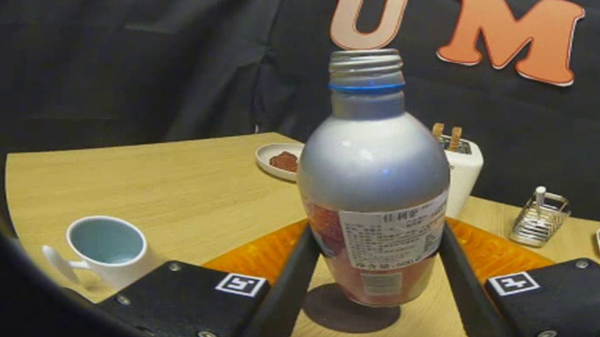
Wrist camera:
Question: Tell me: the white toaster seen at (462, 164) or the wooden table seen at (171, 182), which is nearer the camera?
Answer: the white toaster

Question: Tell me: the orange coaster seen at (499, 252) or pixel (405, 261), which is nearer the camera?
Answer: the orange coaster seen at (499, 252)

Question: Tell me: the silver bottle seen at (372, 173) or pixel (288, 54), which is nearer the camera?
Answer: the silver bottle seen at (372, 173)

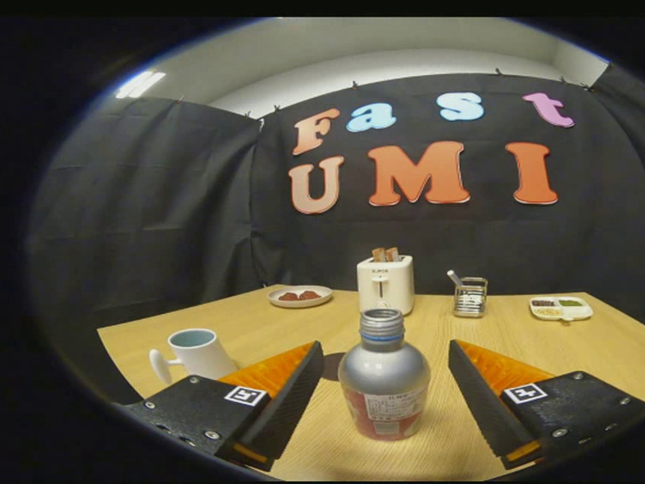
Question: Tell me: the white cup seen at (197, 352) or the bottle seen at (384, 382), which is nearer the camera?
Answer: the bottle

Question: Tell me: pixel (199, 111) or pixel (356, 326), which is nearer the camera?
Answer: pixel (356, 326)

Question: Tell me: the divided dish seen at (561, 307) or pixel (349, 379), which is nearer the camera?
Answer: pixel (349, 379)

